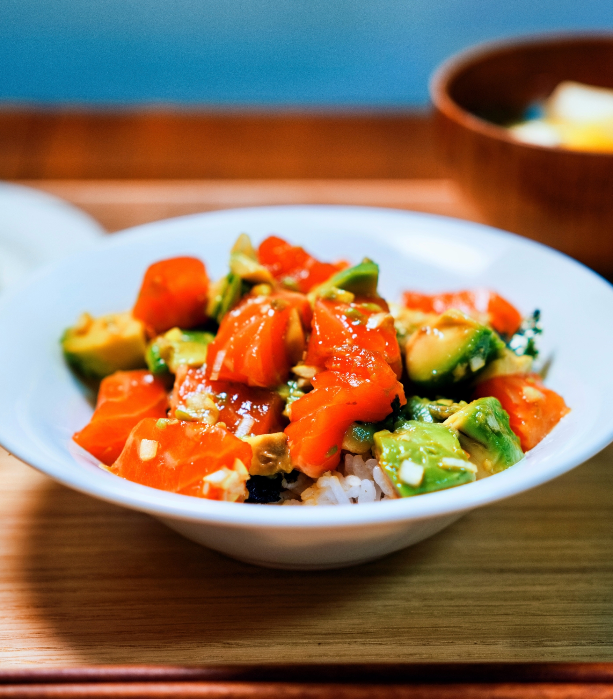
Question: Please, the length of the avocado chunk @ (422, 458) (inches)? Just the number.
Answer: 1.1

Question: Width across the avocado chunk @ (422, 458), please. (in inches) Just the number.
Answer: 0.8

Question: Estimate the camera's range to the avocado chunk @ (422, 458). (in inches) Just the number.
Answer: 12.2

